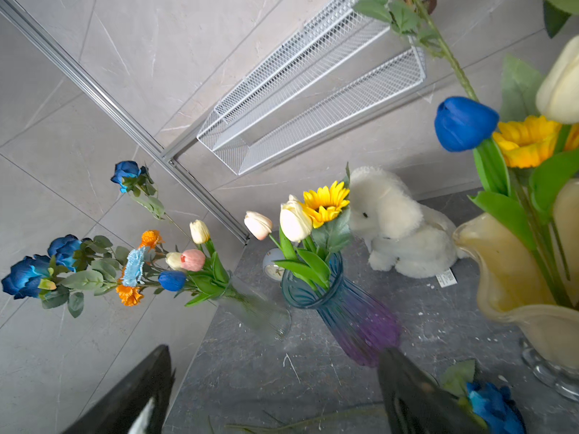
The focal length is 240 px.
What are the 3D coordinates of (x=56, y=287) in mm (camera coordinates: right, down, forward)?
(-377, 106, 375)

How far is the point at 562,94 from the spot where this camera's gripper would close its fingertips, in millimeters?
200

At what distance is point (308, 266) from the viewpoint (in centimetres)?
34.8

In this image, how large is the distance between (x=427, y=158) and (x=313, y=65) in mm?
312

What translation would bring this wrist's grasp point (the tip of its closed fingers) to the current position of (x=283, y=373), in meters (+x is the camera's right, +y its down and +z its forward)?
(-0.010, 0.261, 0.424)

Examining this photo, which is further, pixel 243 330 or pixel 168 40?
pixel 243 330

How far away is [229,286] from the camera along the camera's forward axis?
1.617 ft

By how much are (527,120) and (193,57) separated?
23.07 inches

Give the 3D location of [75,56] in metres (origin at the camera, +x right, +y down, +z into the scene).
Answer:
(-0.586, -0.411, 0.640)

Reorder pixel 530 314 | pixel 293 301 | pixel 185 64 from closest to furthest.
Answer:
pixel 530 314
pixel 293 301
pixel 185 64

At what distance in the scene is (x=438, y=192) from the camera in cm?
57.5

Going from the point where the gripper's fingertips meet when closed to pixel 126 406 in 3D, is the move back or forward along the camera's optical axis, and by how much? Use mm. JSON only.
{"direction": "back", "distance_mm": 34}

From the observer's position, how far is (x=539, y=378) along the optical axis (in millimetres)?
314

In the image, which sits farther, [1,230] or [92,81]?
[92,81]

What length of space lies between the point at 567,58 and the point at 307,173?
21.84 inches

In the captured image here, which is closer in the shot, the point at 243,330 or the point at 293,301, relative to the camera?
the point at 293,301

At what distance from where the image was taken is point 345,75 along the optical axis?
0.472 meters

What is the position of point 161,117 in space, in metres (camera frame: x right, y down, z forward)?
(-0.382, -0.276, 0.708)

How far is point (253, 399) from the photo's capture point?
522 mm

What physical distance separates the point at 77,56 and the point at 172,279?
26.79 inches

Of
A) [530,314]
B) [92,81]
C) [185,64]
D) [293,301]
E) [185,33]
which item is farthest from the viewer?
[92,81]

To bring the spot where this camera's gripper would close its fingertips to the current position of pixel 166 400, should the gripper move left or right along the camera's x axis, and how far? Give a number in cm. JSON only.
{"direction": "left", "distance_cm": 4.1}

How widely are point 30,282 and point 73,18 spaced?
23.17 inches

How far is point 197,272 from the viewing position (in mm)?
449

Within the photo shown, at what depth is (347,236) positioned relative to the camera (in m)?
0.305

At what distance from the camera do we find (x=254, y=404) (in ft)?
1.680

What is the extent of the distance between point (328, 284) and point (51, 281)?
1.368 feet
